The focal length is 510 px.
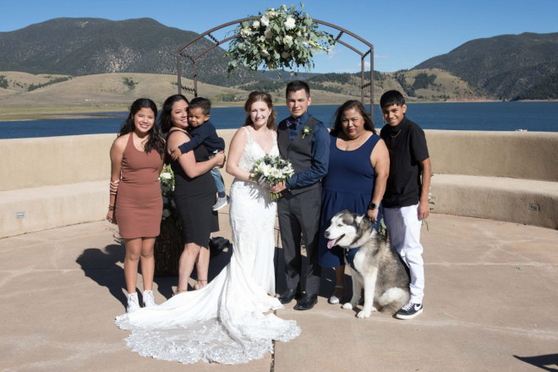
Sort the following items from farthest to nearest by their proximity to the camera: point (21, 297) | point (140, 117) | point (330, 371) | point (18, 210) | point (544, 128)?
point (544, 128)
point (18, 210)
point (21, 297)
point (140, 117)
point (330, 371)

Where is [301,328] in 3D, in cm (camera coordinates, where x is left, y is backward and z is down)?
(-20, -445, 125)

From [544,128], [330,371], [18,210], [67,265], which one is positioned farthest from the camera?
[544,128]

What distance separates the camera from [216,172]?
6.81 metres

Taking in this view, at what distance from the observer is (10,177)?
845cm

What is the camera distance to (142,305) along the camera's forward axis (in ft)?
16.5

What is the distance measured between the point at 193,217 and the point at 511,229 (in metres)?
5.38

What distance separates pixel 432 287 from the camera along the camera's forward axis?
5.54m

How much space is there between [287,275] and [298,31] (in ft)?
8.53

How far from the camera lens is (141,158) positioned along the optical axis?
4.46 metres

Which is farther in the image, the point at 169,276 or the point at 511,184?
the point at 511,184

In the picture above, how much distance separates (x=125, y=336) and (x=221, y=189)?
287cm

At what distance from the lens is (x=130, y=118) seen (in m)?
4.50

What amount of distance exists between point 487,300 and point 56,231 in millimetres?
6374

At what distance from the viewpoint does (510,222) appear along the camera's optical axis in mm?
8273

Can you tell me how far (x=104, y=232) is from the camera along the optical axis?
8.00 m

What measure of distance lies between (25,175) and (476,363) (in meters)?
7.64

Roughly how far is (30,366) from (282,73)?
13.7 ft

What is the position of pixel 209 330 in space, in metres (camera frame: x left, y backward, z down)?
(0.59, -4.31, 1.22)

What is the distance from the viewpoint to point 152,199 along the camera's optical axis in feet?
15.0

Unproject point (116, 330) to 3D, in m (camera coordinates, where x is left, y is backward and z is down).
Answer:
(1.43, -4.46, 1.27)

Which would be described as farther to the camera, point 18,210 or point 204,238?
point 18,210

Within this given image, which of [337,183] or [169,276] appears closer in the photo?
[337,183]
